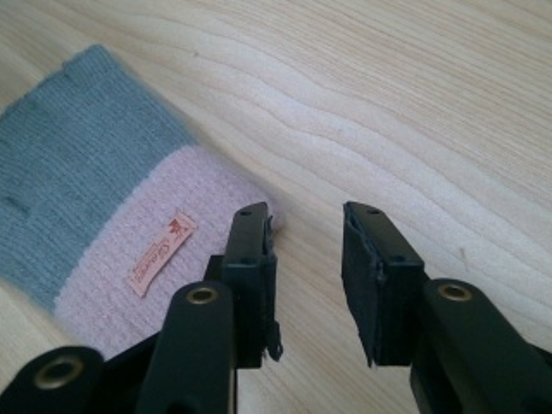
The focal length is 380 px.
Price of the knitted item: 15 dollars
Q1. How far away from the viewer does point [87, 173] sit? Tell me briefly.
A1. 174 millimeters, roughly.

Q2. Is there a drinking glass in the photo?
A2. No, there isn't.

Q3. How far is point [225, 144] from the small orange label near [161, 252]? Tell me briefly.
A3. I get 72 millimeters.

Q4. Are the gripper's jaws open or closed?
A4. The gripper's jaws are open, with a gap between them.

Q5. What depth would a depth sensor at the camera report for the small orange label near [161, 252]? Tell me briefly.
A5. About 133 millimeters.

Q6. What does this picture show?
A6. A black two-fingered gripper is over a pale wood-grain surface, next to a blue and pink knitted item with a small pinkish label.

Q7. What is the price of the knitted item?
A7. 15 dollars

